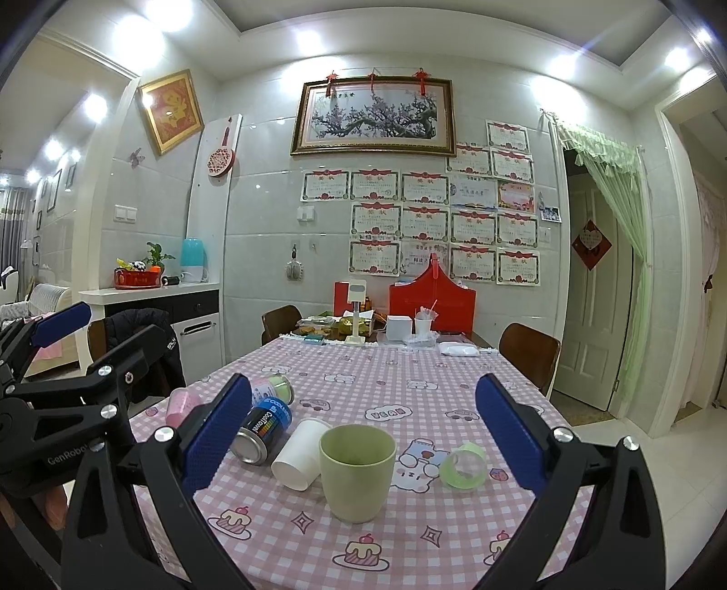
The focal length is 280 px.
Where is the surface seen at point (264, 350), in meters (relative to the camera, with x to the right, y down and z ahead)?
(-0.319, 0.175, 0.877)

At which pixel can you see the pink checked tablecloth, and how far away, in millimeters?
(409, 390), 634 millimeters

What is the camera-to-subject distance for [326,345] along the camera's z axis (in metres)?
0.982

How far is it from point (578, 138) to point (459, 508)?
6.949ft

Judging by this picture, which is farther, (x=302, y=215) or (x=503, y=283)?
(x=302, y=215)

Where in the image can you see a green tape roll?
(464, 465)

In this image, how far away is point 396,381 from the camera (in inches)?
27.15

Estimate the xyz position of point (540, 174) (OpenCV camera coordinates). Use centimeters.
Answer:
(108.1, -74.1, 133.5)

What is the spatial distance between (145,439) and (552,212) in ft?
6.448

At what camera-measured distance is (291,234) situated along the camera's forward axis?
159.0 centimetres

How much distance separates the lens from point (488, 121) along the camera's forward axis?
1.353 meters

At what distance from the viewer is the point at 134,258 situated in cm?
122.4

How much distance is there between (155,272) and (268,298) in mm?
710

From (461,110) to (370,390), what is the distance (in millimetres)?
1661

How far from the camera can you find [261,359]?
0.783 m

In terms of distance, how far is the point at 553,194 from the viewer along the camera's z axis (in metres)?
1.334

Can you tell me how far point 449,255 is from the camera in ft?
4.820

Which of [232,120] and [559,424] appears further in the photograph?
[232,120]

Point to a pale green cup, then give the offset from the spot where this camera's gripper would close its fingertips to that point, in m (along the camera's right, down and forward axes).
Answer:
[357, 472], offset (-0.005, 0.124, 0.091)
